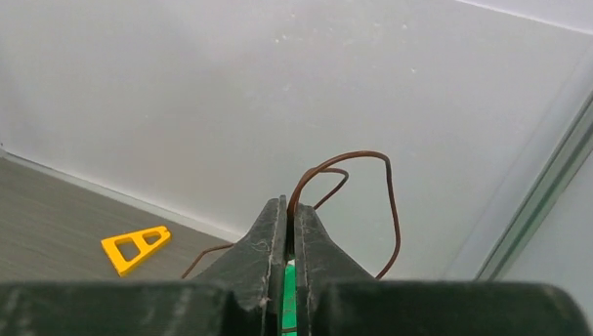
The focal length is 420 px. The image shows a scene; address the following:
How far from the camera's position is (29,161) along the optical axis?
3.416 ft

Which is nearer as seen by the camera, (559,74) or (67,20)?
(559,74)

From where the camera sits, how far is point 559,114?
581 millimetres

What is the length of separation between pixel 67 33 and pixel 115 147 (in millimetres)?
249

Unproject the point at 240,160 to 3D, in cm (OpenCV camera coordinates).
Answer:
(-10.8, -1.4, 82.5)

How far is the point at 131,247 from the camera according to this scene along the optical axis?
0.873 metres

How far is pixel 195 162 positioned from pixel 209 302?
85.7cm

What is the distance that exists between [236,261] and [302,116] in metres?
0.643

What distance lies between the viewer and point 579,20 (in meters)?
0.512

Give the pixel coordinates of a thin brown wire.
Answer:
[393, 210]

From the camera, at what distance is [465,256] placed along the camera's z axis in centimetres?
78.0

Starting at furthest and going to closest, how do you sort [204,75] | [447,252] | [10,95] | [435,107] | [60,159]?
[60,159] > [10,95] > [447,252] > [204,75] > [435,107]

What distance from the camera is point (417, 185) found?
2.387 feet

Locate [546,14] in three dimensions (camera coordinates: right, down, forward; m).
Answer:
(0.313, -0.193, 0.520)

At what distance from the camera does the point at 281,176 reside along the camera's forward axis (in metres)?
0.815

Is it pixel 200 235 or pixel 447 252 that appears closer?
pixel 447 252

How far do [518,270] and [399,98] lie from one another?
343mm

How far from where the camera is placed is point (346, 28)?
613 millimetres
